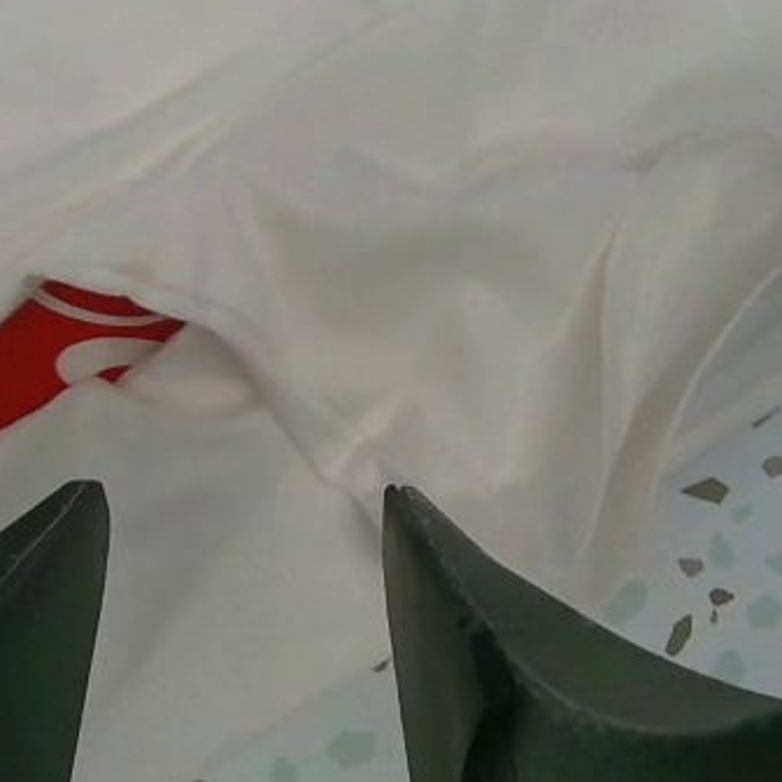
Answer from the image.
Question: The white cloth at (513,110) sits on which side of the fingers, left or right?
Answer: Right

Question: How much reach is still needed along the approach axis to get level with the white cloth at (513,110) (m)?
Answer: 0.127m

